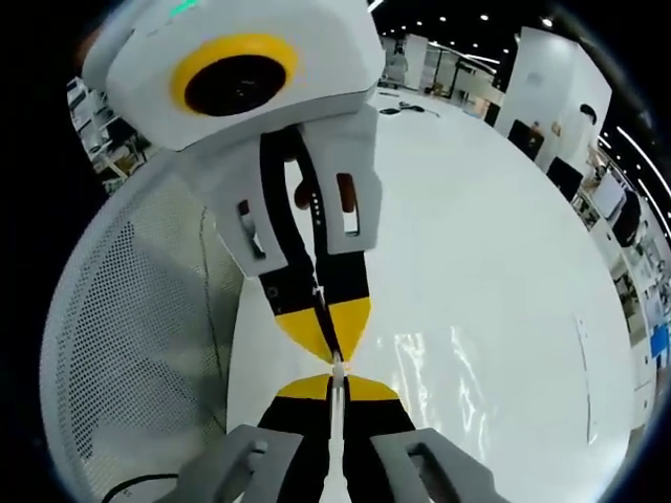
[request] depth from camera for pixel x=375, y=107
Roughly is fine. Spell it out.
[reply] sixty-nine centimetres
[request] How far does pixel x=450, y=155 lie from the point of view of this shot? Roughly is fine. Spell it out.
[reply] forty-nine centimetres
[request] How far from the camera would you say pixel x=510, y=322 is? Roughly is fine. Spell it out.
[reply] twenty-three centimetres
